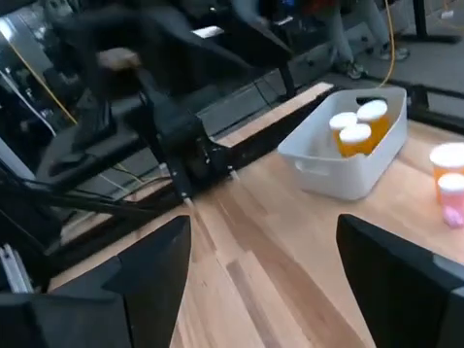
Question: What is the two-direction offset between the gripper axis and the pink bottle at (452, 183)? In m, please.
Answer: 0.221 right, then 0.072 down

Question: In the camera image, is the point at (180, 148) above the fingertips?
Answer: Yes

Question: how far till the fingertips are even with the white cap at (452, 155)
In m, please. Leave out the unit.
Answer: 0.252

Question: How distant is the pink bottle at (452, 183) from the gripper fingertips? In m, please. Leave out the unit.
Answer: 0.318

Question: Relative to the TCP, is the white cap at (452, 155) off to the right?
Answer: Yes

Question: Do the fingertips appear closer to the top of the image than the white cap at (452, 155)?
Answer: No

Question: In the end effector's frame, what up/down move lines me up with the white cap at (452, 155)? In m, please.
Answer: 0.051 down

